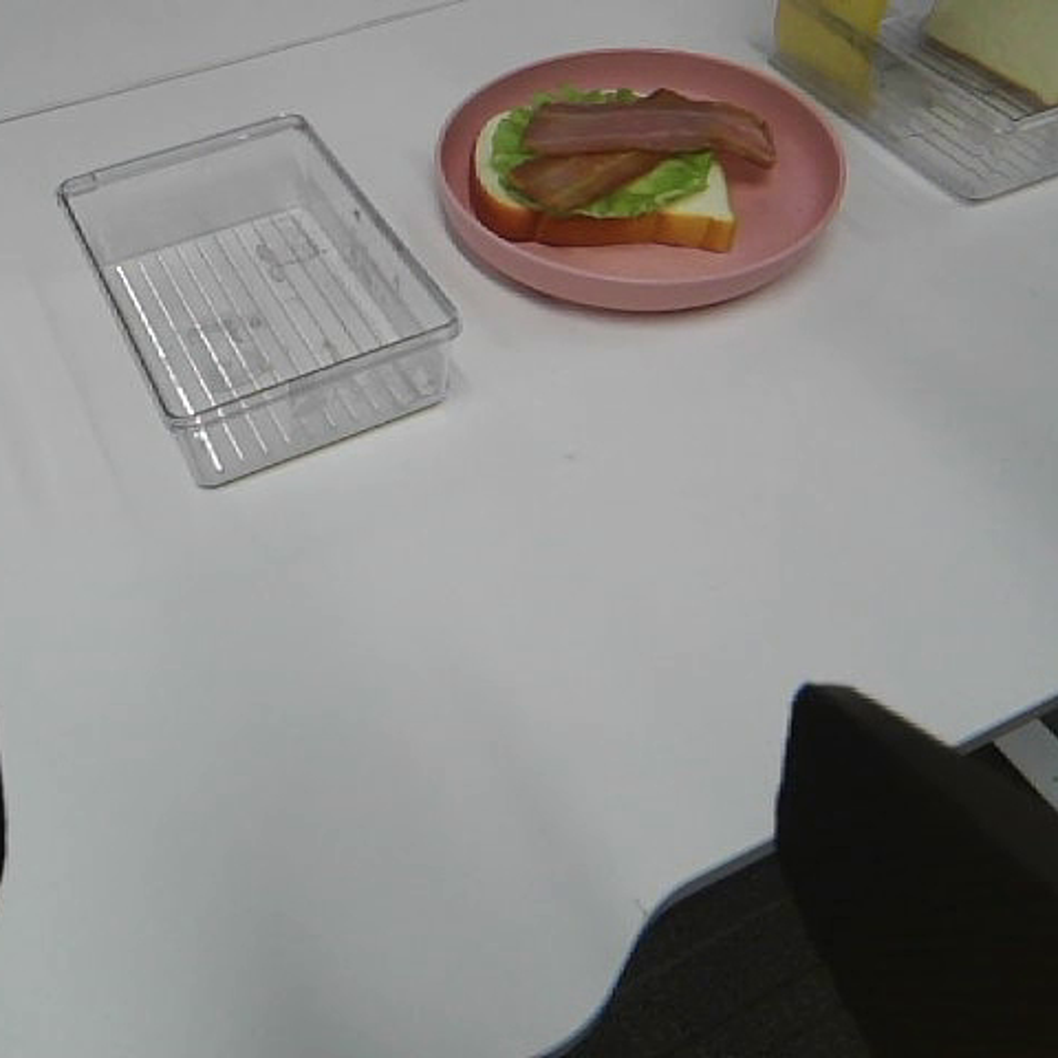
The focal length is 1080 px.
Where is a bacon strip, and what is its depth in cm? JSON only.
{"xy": [668, 122], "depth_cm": 56.6}
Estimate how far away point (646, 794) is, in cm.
37.4
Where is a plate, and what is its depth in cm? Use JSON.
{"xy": [785, 203], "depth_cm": 57.3}
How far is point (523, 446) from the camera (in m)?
0.481
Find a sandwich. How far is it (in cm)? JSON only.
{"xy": [576, 166], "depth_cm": 55.5}
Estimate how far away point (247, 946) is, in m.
0.347
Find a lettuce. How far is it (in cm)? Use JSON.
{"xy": [679, 177], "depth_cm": 55.5}
